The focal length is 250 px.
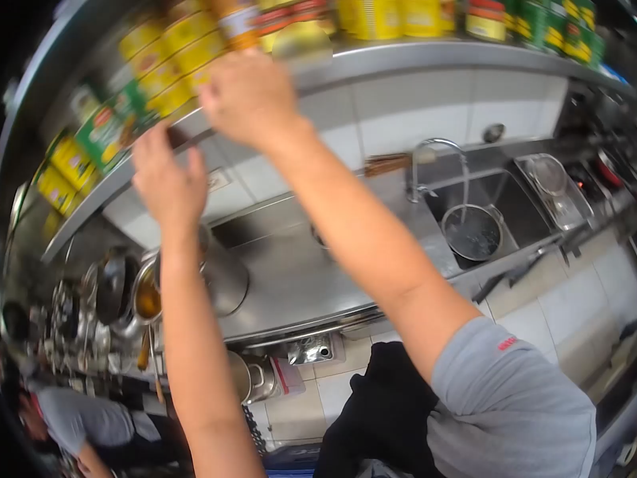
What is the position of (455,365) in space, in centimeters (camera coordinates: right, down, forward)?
(12.6, 11.9, 18.0)

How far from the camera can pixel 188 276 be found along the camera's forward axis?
0.839ft

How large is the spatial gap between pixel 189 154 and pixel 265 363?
1.129 meters

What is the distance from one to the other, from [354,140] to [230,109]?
1.805ft

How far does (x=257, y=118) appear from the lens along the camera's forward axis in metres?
0.225

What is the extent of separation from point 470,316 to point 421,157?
24.16 inches

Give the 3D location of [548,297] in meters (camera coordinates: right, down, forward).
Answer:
(1.484, 0.382, 1.025)

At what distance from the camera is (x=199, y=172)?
0.290m

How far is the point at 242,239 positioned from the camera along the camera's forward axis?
3.643 ft

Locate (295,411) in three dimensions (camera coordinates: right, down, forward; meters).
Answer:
(-0.168, 1.040, 1.212)

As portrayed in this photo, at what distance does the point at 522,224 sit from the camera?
1.659 m

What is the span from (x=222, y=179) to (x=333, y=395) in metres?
1.265

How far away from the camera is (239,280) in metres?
0.819

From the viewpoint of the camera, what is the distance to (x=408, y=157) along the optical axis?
730 millimetres

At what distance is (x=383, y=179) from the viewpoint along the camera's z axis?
0.817 metres

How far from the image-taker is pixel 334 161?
25.3 cm
